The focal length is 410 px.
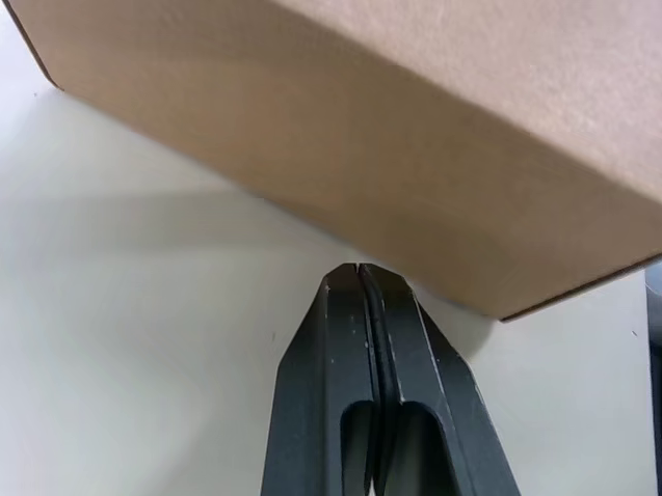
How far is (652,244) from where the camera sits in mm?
63

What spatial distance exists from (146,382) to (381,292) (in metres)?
0.058

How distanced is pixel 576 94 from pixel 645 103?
0.012 metres

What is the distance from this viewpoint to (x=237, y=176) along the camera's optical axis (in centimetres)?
11.2

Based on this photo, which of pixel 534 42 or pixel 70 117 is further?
pixel 70 117

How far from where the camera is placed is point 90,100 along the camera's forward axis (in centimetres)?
11.5

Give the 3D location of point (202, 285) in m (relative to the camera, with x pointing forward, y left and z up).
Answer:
(0.102, 0.032, -0.010)

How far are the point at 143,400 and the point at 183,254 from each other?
36mm

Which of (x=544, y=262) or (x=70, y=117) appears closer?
(x=544, y=262)

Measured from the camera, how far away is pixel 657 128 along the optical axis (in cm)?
6.1

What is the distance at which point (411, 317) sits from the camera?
7.0 cm

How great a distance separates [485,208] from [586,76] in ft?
0.082

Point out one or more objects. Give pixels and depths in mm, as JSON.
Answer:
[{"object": "box wall", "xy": [413, 155], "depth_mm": 69}]

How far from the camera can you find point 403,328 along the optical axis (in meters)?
0.067

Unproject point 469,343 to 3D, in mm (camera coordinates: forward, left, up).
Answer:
(111, -38, -26)

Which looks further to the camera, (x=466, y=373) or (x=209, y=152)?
(x=209, y=152)

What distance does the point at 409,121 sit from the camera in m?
0.064

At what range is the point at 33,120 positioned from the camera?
4.48 inches
